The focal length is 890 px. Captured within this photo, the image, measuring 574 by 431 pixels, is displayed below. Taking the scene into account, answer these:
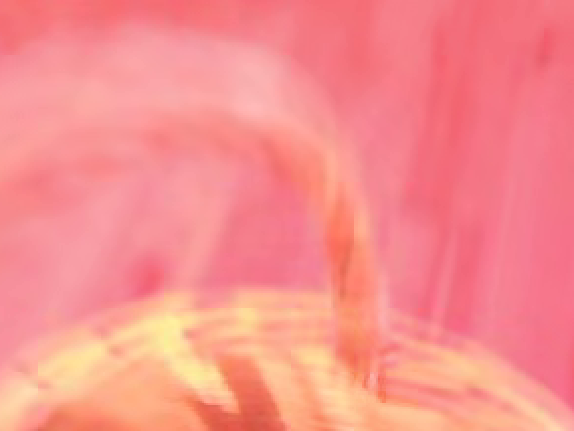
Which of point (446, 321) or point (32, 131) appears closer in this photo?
point (446, 321)

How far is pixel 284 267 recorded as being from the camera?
44.7 cm

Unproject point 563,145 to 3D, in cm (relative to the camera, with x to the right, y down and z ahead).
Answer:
(14.1, -3.6, 45.9)

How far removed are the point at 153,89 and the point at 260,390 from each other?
305 mm

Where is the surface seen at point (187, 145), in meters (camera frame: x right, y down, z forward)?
(-0.058, -0.040, 0.523)

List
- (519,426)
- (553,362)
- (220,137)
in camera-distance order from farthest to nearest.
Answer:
(220,137)
(553,362)
(519,426)

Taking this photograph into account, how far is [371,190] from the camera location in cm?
46.8

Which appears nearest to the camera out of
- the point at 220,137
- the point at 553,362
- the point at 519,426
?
the point at 519,426

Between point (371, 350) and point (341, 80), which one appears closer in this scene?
point (371, 350)

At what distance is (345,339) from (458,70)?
0.27 m

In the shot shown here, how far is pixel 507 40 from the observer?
0.52 meters

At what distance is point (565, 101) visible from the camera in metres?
0.48

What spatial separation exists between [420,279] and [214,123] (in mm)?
172

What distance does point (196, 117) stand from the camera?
1.762 feet

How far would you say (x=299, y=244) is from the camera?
0.46 metres

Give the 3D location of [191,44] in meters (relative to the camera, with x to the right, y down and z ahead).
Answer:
(-0.061, -0.109, 0.584)

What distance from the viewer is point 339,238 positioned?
452 mm

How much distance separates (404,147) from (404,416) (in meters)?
0.23

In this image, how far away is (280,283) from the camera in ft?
1.45

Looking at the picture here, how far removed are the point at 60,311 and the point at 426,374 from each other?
0.26 m

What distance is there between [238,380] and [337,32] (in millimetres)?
310

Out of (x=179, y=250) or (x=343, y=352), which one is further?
(x=179, y=250)

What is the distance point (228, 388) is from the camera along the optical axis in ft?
0.99
